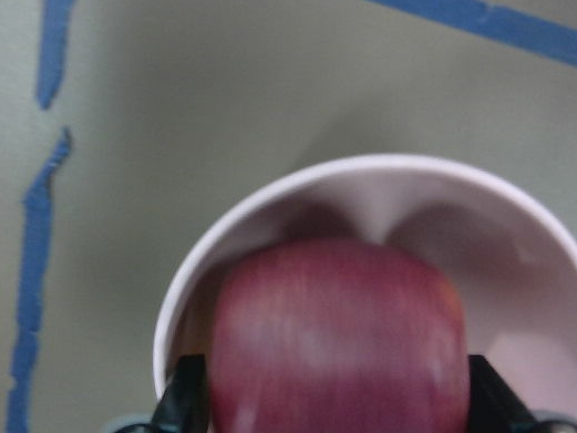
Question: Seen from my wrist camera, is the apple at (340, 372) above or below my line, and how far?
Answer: Should be 1.6 centimeters up.

